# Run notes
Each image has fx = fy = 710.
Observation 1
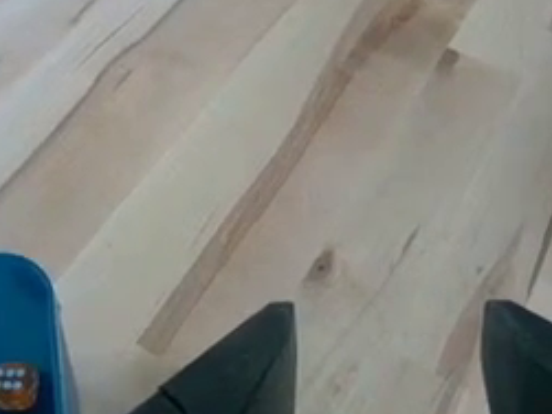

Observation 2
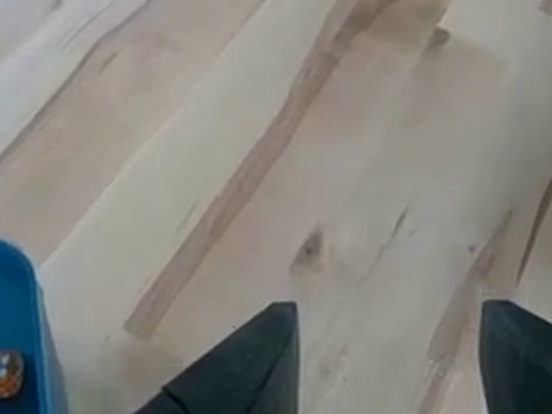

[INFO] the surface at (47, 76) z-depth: 35.3 cm
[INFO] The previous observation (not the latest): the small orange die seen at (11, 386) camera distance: 26.1 cm
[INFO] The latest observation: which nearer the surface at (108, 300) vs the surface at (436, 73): the surface at (108, 300)
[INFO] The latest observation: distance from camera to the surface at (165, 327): 28.2 cm
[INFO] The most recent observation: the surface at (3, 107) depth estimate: 34.1 cm
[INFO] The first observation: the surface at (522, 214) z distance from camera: 32.1 cm
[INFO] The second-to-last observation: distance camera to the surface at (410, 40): 38.4 cm
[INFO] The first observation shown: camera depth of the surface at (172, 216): 31.8 cm
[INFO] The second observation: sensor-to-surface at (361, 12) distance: 38.3 cm
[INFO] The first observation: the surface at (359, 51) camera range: 37.8 cm
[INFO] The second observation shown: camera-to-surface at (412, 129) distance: 33.9 cm
